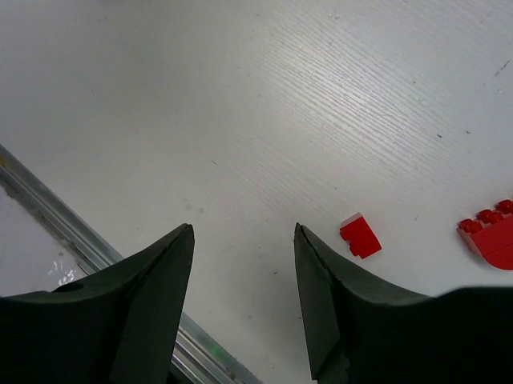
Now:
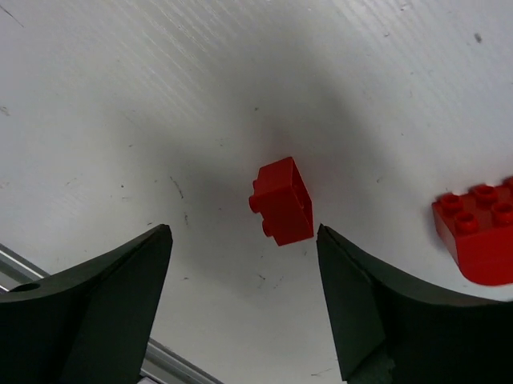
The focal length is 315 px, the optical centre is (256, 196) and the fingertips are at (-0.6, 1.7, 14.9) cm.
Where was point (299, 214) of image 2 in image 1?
[370, 236]
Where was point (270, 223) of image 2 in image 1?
[354, 245]
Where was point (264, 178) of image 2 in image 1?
[346, 224]
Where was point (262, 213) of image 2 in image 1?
[349, 239]
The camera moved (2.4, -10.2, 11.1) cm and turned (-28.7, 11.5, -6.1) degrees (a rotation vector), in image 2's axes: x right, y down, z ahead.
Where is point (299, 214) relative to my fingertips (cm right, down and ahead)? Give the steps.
Match in image 1: (370, 236)
Lens distortion: small
Corrected for the turn = (370, 236) rotated by (28.7, -11.5, 6.1) degrees = (309, 83)
Parallax in y = 83 - 214 = -131 px
Pixels from centre = 83 - 196 = -113 px
Depth = (focal length * move down - pixels from centre * move ahead) / parallax = (315 * (-10.2) - (-113) * 11.1) / (-131) = (-3213 - (-1254.3)) / (-131) = -1958.7 / (-131) = 15.0 cm
Right of the camera = (x - centre x) * depth / focal length = (299 - 256) * 15.0 / 315 = 2.0 cm
Down from the camera = (y - centre y) * depth / focal length = (214 - 196) * 15.0 / 315 = 0.9 cm
Offset = (right, down, depth) - fingertips = (2.0, 0.9, 15.0) - (-0.6, 1.7, 14.9) = (2.6, -0.8, 0.1) cm
Between the fingers? maybe
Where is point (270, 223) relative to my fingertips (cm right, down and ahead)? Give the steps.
Match in image 1: (354, 245)
Lens distortion: small
Corrected for the turn = (354, 245) rotated by (28.7, -11.5, 6.1) degrees = (292, 90)
Parallax in y = 90 - 223 = -133 px
Pixels from centre = 90 - 196 = -106 px
Depth = (focal length * move down - pixels from centre * move ahead) / parallax = (315 * (-10.2) - (-106) * 11.1) / (-133) = (-3213 - (-1176.6)) / (-133) = -2036.4 / (-133) = 15.3 cm
Right of the camera = (x - centre x) * depth / focal length = (270 - 256) * 15.3 / 315 = 0.7 cm
Down from the camera = (y - centre y) * depth / focal length = (223 - 196) * 15.3 / 315 = 1.3 cm
Offset = (right, down, depth) - fingertips = (0.7, 1.3, 15.3) - (-0.6, 1.7, 14.9) = (1.3, -0.4, 0.4) cm
Between the fingers? maybe
